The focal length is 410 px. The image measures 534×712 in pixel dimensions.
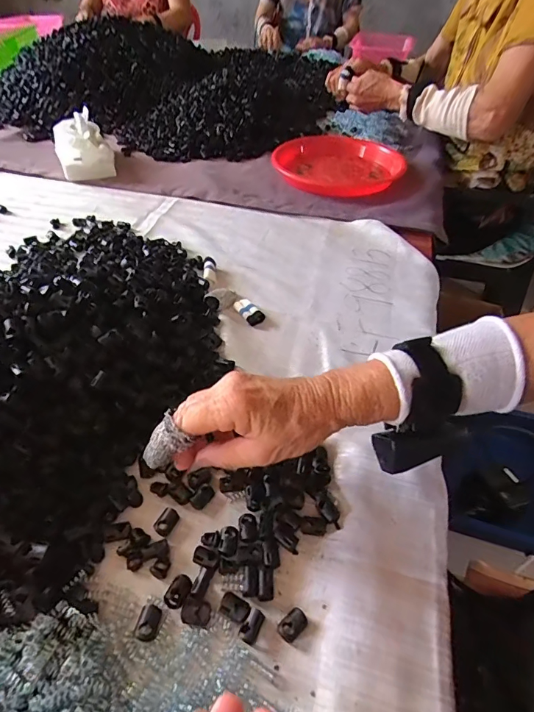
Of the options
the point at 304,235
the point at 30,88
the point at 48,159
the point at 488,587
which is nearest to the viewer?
the point at 488,587

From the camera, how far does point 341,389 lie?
0.937ft

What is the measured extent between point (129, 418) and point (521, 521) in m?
0.535

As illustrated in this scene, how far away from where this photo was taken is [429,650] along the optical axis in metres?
0.271

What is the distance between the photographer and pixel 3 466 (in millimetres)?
297

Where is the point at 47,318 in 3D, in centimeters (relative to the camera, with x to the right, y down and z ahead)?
(-19.2, -3.2, 35.9)

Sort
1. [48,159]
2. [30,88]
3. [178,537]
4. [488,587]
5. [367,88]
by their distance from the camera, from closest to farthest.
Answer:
[178,537] → [488,587] → [367,88] → [48,159] → [30,88]

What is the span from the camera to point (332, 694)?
0.821ft

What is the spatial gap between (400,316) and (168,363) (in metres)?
0.279

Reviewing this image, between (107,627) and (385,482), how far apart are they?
0.755ft

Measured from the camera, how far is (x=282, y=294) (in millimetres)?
529

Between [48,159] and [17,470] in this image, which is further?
[48,159]

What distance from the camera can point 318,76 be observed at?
0.997 m

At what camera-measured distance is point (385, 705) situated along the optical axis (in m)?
0.246

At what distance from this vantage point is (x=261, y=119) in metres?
0.822

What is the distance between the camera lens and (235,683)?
255mm

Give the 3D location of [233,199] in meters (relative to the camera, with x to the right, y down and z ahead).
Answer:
(-0.057, -0.265, 0.695)

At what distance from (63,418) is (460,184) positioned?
732mm

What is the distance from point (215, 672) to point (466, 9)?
80.1 centimetres

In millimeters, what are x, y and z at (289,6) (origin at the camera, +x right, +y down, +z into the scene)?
(66, -1025, 1204)

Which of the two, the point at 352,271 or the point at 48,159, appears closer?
the point at 352,271

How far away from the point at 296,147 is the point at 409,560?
0.710m
